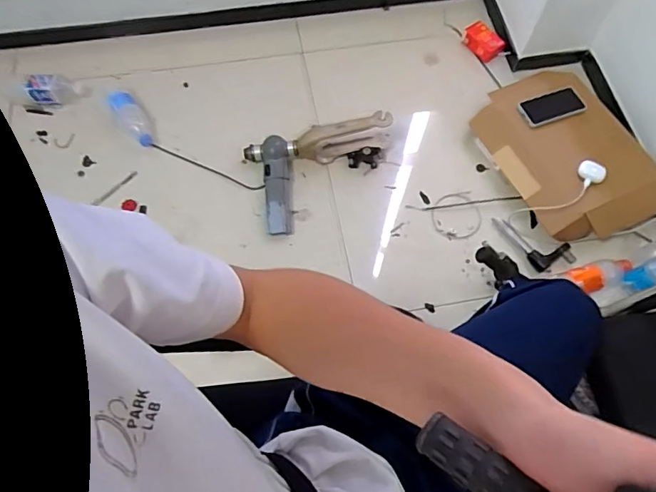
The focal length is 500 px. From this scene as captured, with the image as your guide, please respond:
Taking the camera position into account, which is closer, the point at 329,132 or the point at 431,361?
the point at 431,361

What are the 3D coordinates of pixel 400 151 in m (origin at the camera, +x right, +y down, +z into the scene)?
(0.182, -0.238, 1.266)

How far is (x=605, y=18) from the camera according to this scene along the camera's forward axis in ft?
4.308

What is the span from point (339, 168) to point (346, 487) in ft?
3.039

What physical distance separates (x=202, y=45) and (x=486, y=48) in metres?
0.800

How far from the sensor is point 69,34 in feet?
4.303

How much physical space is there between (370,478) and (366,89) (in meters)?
1.258

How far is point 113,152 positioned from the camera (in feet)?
4.128

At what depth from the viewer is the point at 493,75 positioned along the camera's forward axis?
1407 millimetres

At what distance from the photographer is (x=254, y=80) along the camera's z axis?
1.467 meters

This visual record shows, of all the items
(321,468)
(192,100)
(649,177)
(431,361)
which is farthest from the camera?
(192,100)

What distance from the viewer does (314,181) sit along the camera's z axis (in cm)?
124.7

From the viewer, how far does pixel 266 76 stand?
146.7 cm

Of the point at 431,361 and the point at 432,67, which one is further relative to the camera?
the point at 432,67

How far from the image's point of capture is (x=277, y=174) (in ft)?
4.086

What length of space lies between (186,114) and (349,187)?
0.521 meters

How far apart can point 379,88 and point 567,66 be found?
0.530m

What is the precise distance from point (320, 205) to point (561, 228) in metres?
0.565

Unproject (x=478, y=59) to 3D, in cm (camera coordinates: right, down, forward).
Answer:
(42.6, -52.9, 142.7)

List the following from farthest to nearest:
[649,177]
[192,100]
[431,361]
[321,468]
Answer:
[192,100] → [649,177] → [321,468] → [431,361]

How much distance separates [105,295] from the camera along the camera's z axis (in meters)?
0.278

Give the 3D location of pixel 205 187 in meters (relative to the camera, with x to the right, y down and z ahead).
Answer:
(-0.306, -0.146, 1.251)

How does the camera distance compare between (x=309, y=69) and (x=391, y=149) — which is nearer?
(x=391, y=149)
